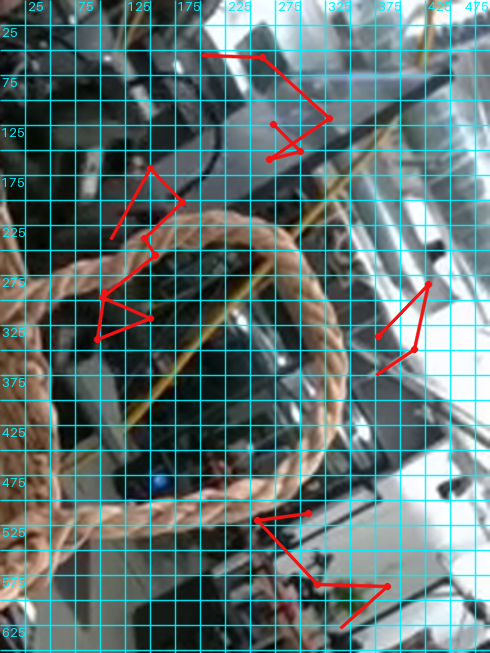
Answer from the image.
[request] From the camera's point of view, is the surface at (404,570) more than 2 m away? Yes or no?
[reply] Yes.
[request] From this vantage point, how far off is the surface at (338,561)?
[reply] 5.37 m.
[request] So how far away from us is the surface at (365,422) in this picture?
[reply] 5.56 m.
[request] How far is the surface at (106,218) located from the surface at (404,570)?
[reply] 5.05 m.
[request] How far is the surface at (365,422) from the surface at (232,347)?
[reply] 0.87 m.
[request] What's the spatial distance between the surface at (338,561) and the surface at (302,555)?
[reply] 0.20 m.
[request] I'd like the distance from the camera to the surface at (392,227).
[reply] 5.66 m.
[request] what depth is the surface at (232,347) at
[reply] 5.74 m.
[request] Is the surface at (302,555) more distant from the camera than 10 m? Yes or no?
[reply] No.
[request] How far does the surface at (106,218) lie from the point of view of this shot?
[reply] 0.64 m.
